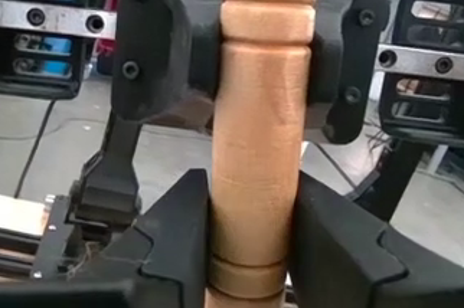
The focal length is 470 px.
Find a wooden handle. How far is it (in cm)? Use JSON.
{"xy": [261, 79], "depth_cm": 8.3}
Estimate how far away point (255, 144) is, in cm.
8.6
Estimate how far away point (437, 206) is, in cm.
432.3
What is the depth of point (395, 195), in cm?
62.2
